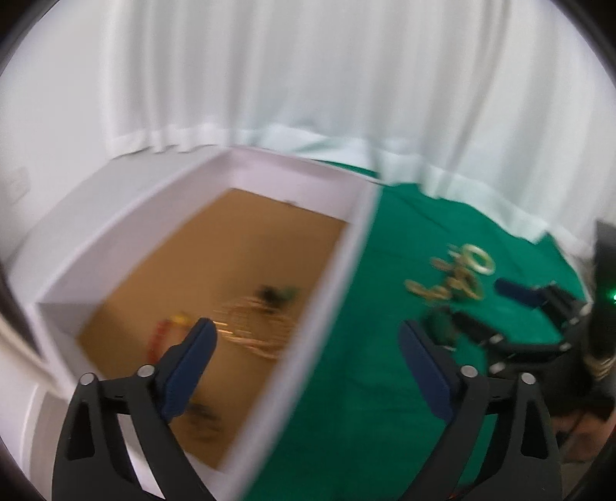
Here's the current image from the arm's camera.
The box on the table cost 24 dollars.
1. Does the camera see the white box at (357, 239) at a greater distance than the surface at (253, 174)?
no
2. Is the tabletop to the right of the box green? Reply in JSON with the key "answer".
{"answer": "yes"}
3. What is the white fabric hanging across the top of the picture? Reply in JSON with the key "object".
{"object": "curtain"}
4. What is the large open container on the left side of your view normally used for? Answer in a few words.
storing or carrying items
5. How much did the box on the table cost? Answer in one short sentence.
The box cost 24 dollars.
